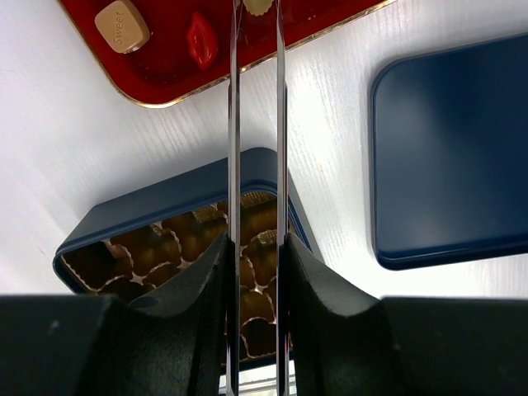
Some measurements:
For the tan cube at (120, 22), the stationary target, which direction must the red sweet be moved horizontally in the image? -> Left
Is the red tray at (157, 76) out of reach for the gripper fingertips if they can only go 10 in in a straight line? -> Nope
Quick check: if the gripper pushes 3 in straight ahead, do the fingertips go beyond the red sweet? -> Nope
